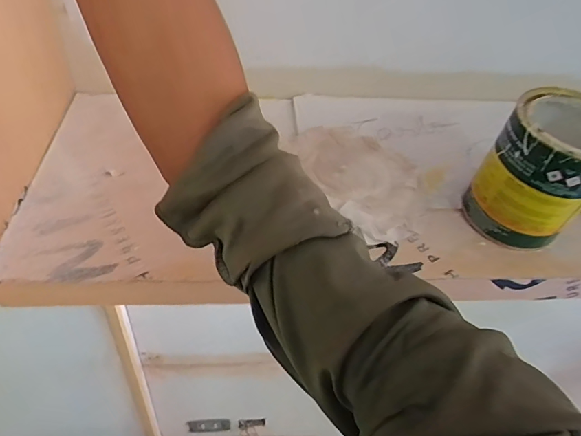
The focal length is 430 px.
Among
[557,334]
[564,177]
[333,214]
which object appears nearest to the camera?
[333,214]

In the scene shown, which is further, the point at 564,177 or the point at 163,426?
the point at 163,426

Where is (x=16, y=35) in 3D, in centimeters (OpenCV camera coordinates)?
(-28.5, -19.0, 44.3)

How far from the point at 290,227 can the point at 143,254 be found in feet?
0.749

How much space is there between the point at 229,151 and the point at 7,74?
324 millimetres

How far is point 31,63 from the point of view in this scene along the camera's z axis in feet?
1.544

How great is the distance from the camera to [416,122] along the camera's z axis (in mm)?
603

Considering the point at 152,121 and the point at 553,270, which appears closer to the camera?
the point at 152,121

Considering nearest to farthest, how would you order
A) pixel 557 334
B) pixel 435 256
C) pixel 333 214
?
pixel 333 214 < pixel 435 256 < pixel 557 334

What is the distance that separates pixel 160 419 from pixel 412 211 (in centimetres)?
111.2

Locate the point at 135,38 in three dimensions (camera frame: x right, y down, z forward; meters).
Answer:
(-0.094, -0.109, 0.259)

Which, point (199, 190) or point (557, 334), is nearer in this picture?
point (199, 190)

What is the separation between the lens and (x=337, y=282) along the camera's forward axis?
0.230 metres

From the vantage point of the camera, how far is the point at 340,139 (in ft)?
1.795

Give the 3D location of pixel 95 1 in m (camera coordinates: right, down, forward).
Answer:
(-0.116, -0.129, 0.254)

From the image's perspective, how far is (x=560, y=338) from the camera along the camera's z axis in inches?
47.17

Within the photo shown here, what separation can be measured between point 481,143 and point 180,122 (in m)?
0.438

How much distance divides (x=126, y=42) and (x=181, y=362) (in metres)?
0.888

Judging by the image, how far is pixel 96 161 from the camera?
0.494 m

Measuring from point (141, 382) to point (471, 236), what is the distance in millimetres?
859

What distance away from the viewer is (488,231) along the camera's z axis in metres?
0.468

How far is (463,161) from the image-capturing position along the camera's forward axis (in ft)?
1.804

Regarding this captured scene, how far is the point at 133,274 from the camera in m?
0.396
